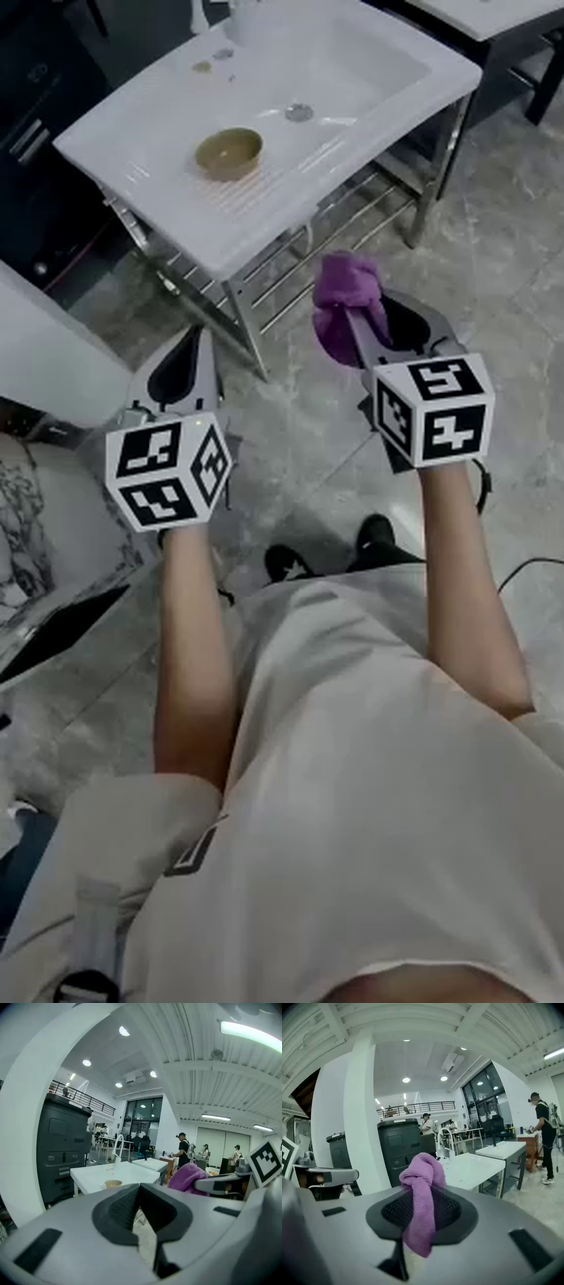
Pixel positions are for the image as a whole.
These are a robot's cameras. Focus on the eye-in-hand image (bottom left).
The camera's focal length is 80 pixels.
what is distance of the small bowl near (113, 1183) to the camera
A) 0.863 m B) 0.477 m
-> B
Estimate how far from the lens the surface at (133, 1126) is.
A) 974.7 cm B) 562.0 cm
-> B
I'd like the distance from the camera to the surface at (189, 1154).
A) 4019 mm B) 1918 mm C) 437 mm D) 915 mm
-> B
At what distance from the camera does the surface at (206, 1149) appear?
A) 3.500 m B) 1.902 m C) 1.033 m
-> A
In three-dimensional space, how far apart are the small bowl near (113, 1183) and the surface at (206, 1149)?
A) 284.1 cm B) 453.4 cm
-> B
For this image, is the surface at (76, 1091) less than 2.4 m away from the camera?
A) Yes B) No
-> B
